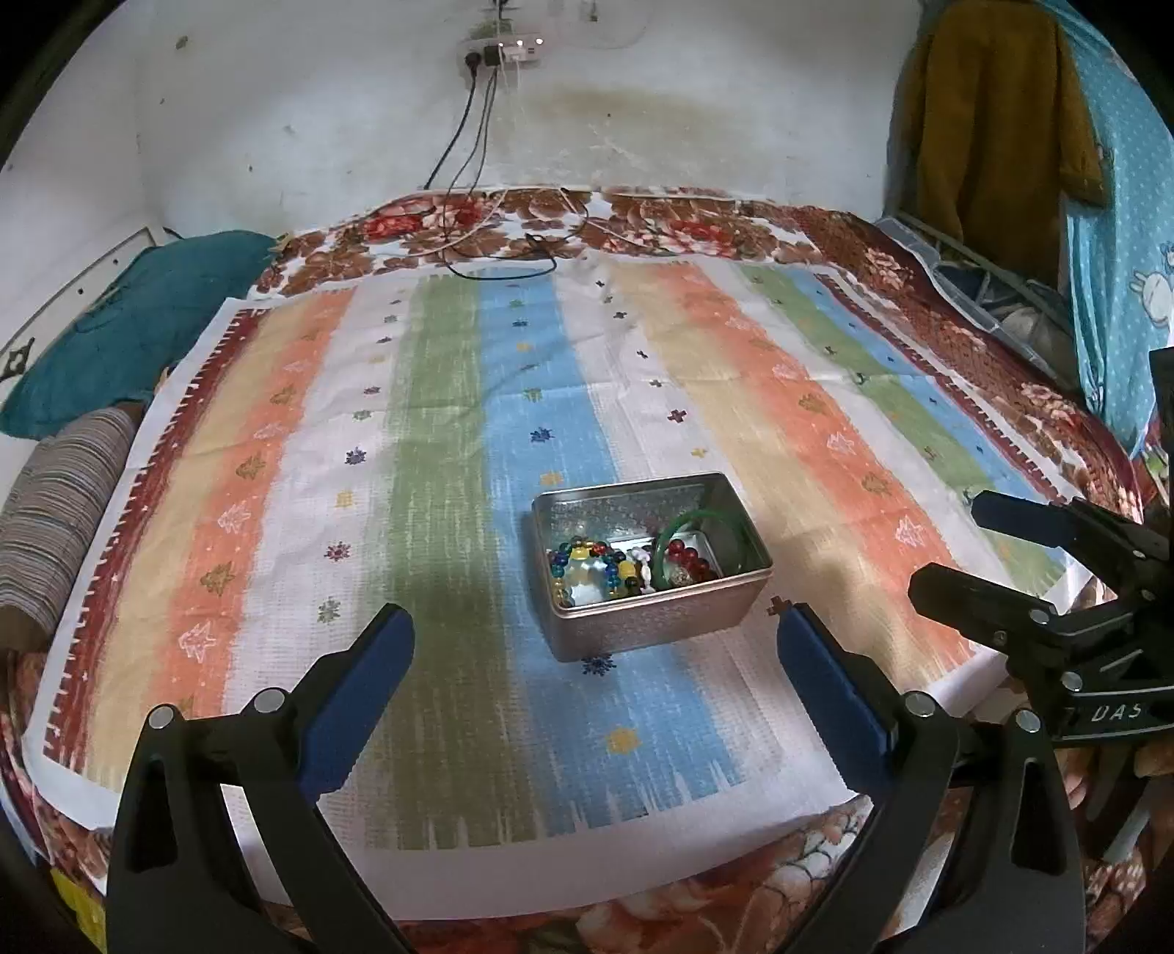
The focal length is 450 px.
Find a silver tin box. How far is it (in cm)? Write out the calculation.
Pixel: (609, 511)
Endpoints: (634, 482), (664, 642)
Size in pixels = √((664 − 634)² + (642 − 482)²) = 163 px
Physical size ≈ 11.1 cm
Distance from the camera = focal length × physical size ÷ size in pixels = 450 × 11.1 ÷ 163 = 30.6 cm
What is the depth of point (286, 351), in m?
0.528
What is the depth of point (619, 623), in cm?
25.6
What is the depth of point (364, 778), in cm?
20.2
